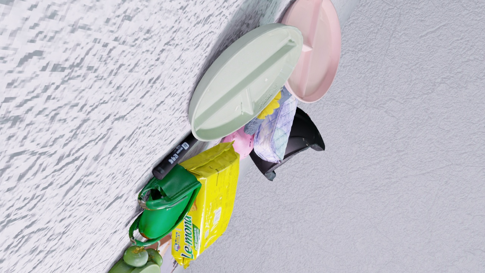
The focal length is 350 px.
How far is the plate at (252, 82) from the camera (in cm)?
55.1
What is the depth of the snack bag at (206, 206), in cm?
72.6
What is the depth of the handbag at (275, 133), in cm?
95.2
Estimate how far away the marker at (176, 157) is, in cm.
57.0
